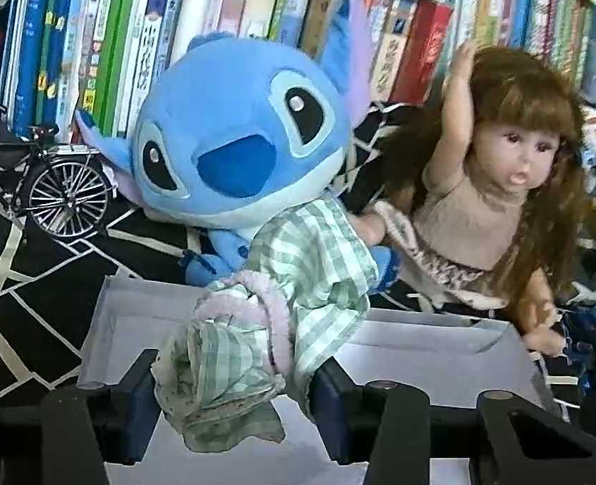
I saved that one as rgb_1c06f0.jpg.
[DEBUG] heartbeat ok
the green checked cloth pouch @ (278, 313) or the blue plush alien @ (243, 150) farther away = the blue plush alien
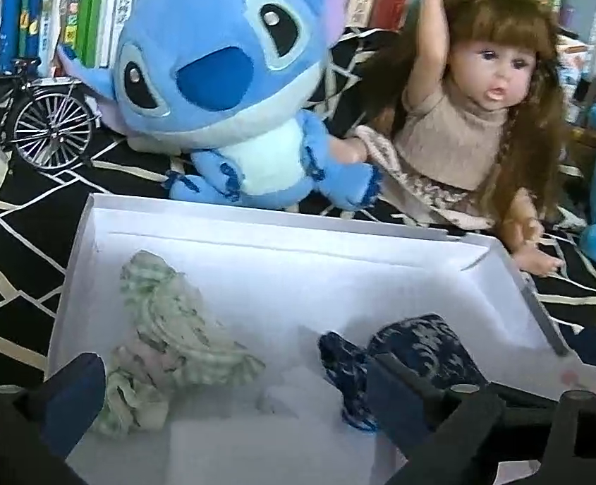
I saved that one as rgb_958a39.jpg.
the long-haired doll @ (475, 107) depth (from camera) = 41 cm
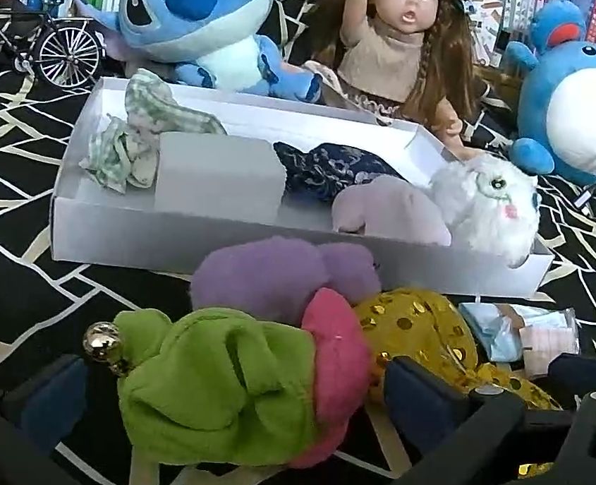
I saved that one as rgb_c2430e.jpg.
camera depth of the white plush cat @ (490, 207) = 33 cm
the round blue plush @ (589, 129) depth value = 55 cm
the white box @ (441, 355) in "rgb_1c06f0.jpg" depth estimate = 38 cm
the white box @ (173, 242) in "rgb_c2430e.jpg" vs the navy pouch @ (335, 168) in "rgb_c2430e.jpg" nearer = the white box
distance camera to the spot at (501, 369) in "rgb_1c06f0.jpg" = 38 cm
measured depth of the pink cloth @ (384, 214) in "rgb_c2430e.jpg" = 29 cm
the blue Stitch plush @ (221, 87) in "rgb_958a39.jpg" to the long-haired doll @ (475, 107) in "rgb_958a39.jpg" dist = 22 cm
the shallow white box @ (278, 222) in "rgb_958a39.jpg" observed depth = 35 cm
